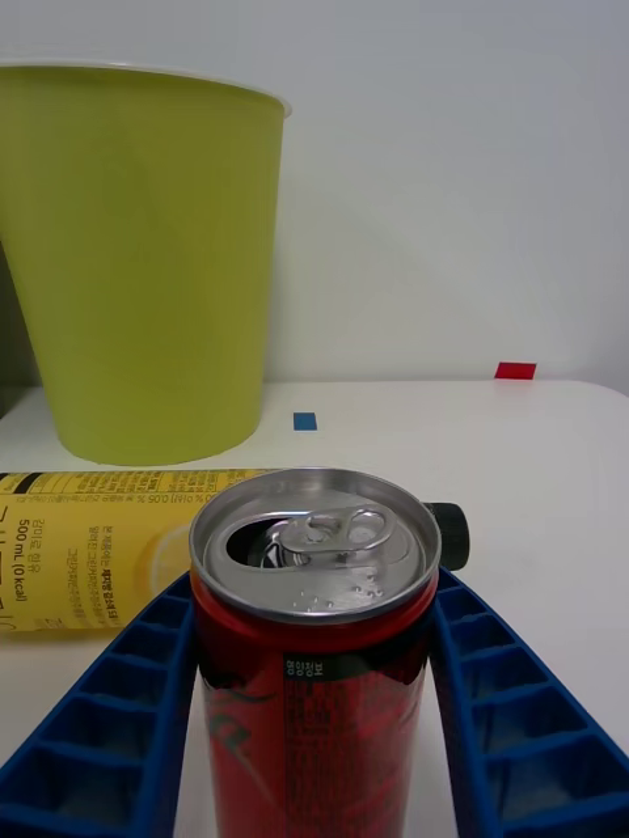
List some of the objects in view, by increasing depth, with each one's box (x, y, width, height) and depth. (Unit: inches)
1. yellow plastic bottle: [0, 470, 259, 162], 7.4 in
2. yellow-green trash bin: [0, 65, 287, 400], 10.9 in

